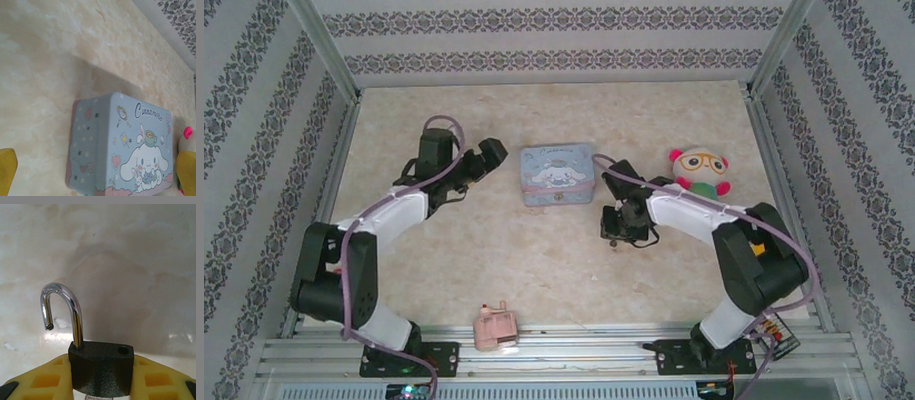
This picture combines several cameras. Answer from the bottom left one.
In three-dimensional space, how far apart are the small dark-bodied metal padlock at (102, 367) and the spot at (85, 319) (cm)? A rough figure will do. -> Approximately 4 cm
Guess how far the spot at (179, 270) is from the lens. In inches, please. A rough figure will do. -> Approximately 3 in
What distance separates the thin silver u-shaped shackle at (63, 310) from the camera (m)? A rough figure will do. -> Approximately 0.10 m
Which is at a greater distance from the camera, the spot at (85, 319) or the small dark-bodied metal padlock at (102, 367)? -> The spot at (85, 319)
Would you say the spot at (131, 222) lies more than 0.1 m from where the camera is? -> No
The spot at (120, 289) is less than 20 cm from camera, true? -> Yes
